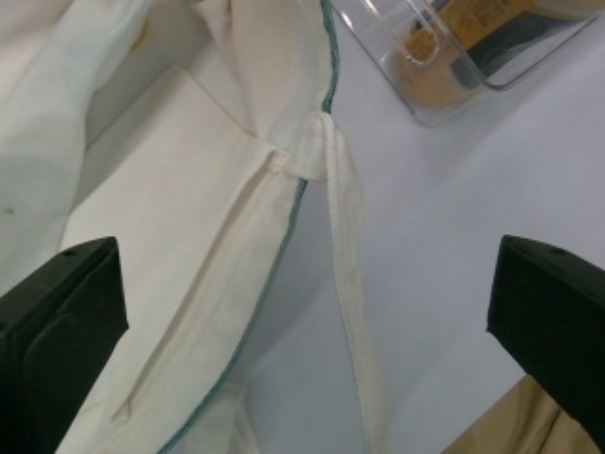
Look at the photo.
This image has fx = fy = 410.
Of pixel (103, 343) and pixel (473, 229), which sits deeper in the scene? pixel (473, 229)
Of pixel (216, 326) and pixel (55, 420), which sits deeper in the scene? pixel (216, 326)
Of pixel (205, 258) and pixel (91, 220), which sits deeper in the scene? pixel (91, 220)
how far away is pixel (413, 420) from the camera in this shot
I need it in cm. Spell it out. twenty-seven centimetres
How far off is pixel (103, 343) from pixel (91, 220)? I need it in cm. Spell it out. nineteen centimetres
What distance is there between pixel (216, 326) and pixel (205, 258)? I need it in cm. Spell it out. three centimetres
